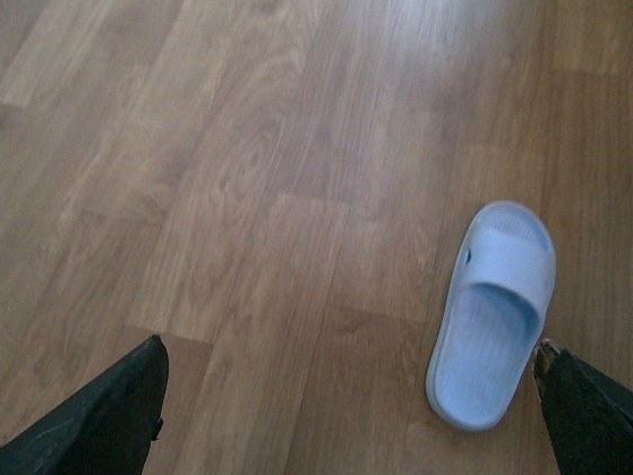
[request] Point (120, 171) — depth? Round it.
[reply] 59cm.
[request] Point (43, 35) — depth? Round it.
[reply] 71cm.
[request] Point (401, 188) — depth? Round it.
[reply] 55cm.
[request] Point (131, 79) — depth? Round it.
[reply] 65cm.
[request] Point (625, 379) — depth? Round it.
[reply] 44cm.
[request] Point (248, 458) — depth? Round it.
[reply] 44cm.
